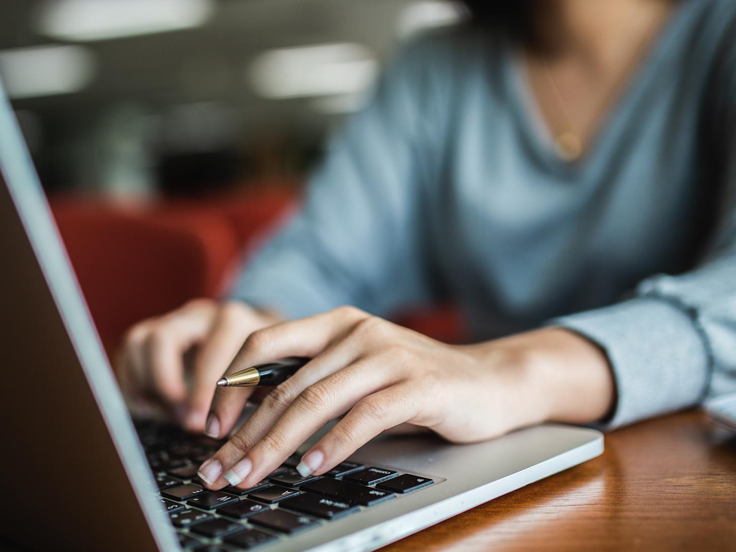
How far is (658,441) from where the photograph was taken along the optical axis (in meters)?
0.43

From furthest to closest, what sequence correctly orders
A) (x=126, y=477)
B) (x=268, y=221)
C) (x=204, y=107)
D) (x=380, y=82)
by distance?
(x=204, y=107) > (x=268, y=221) > (x=380, y=82) > (x=126, y=477)

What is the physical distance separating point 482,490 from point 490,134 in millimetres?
661

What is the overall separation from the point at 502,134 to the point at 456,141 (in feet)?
0.21

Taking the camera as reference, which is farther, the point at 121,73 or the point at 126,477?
the point at 121,73

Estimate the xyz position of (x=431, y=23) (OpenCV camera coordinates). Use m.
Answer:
(0.62, -2.47, 7.13)

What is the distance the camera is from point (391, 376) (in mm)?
379

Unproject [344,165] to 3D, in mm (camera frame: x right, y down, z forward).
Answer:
(-32, -149, 984)

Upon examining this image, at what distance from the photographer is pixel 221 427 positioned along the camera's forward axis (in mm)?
396

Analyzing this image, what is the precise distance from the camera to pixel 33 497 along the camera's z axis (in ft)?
0.96

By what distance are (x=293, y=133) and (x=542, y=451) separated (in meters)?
12.5

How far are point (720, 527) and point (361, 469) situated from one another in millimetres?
164

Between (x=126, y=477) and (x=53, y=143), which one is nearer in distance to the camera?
(x=126, y=477)

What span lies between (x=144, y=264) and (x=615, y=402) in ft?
3.42

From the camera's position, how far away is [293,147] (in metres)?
12.5

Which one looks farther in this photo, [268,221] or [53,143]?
[53,143]

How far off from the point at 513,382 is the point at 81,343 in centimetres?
27

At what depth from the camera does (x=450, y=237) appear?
0.96 metres

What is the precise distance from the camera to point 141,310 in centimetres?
135

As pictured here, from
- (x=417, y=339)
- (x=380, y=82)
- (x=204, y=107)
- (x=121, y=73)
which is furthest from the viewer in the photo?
(x=204, y=107)

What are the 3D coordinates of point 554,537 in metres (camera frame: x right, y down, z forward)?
(0.08, 0.11, 0.30)

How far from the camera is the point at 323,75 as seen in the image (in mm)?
9521

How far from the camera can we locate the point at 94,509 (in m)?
0.26
